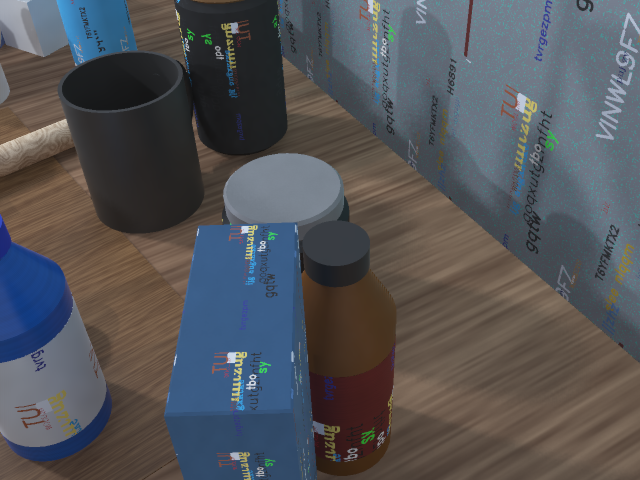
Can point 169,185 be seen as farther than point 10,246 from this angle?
Yes

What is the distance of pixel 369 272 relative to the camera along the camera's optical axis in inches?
13.01

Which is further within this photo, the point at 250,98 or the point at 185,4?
the point at 250,98

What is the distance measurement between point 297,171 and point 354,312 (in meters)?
0.149

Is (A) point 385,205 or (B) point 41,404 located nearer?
(B) point 41,404

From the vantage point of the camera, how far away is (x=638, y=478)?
1.273ft

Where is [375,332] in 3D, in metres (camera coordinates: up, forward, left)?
(-0.042, 0.330, -0.025)

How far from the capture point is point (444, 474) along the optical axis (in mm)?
394

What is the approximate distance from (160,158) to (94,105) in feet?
0.278

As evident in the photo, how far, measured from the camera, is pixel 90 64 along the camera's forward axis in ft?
1.763

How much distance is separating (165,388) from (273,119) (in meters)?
0.264

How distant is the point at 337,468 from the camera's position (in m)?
0.391

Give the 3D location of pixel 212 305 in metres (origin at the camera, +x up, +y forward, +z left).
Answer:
(-0.022, 0.242, 0.036)

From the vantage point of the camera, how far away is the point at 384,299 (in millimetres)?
337

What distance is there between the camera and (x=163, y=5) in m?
0.867

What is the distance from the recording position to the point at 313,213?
417 mm

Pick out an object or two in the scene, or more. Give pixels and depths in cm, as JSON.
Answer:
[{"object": "box", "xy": [243, 359], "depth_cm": 22.5}, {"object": "bottle", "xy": [347, 349], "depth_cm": 32.6}]

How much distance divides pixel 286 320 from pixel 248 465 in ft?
0.156
